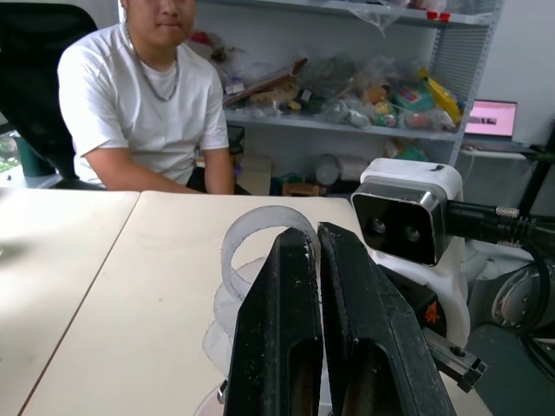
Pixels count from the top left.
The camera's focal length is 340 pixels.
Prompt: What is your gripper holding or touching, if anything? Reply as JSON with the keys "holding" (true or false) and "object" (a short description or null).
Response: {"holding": true, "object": "translucent whitish ring"}

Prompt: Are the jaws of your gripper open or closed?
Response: Nearly fully closed

Prompt: what depth is the white shirt seen at x=143, y=105 at
Answer in metres. A rough figure will do.
Response: around 0.86 m

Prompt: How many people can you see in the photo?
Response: There is one person in view.

